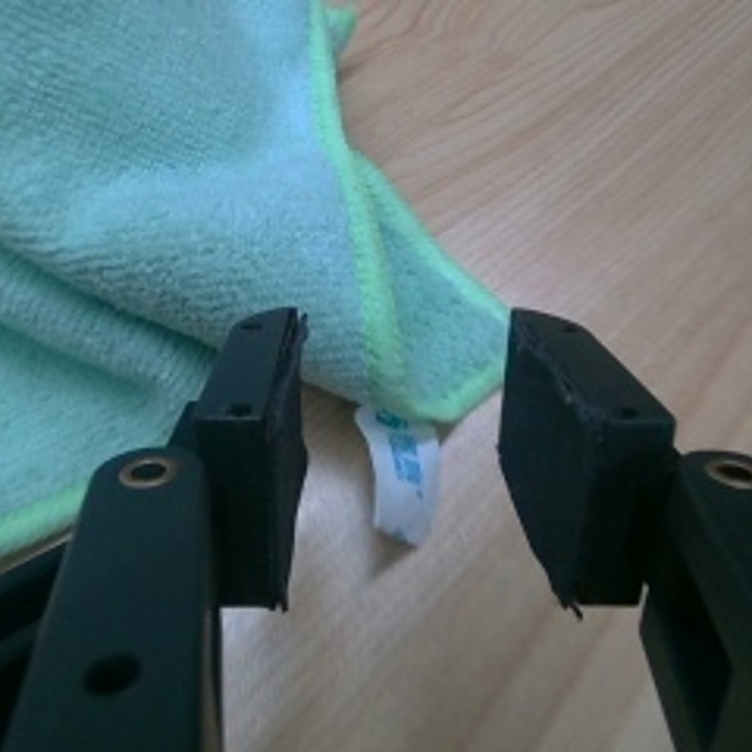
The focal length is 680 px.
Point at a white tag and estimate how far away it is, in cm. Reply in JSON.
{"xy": [402, 440], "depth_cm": 14.3}
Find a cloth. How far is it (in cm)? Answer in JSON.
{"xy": [89, 177], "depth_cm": 14.4}
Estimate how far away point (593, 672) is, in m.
0.131
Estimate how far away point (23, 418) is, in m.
0.148
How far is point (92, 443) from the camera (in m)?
0.141
